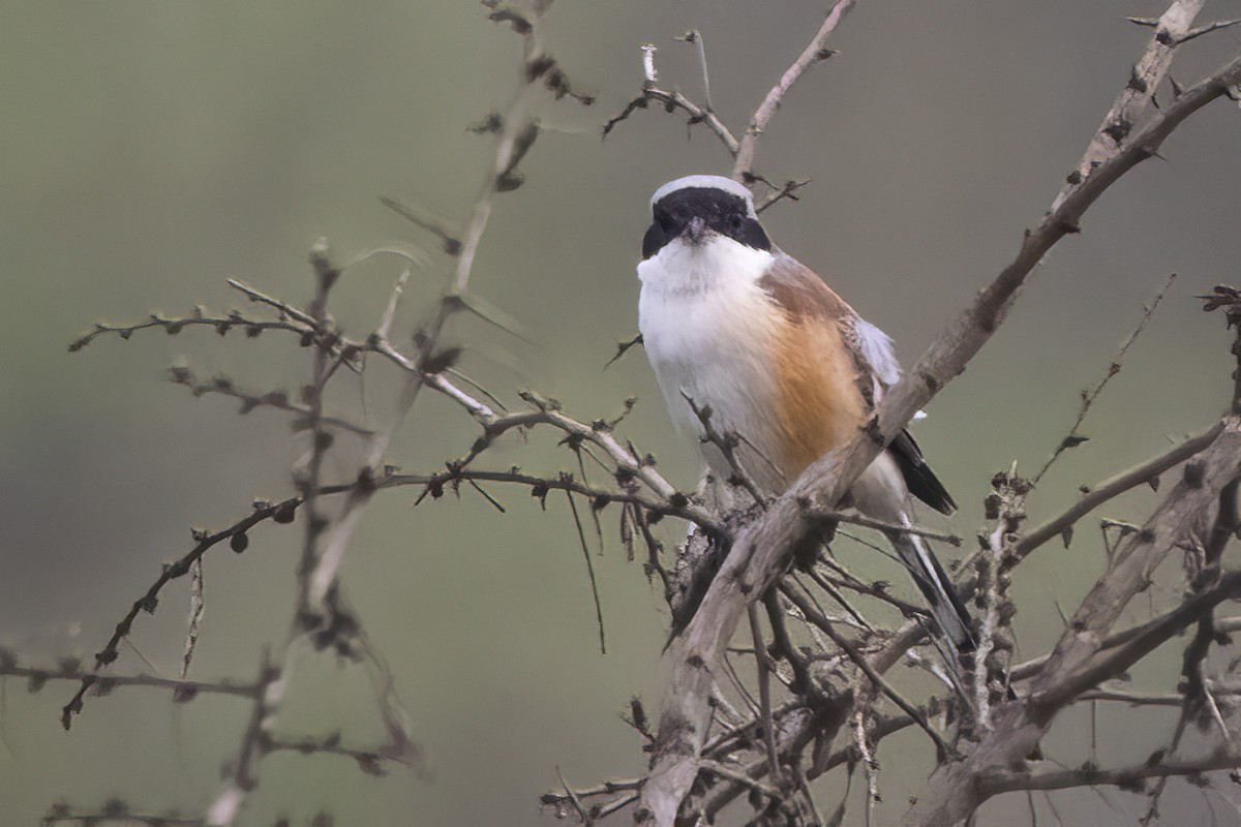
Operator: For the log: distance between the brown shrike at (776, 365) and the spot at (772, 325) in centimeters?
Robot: 1.3
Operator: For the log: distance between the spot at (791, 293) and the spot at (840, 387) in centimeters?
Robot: 3.2
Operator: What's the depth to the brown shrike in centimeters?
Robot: 53.6
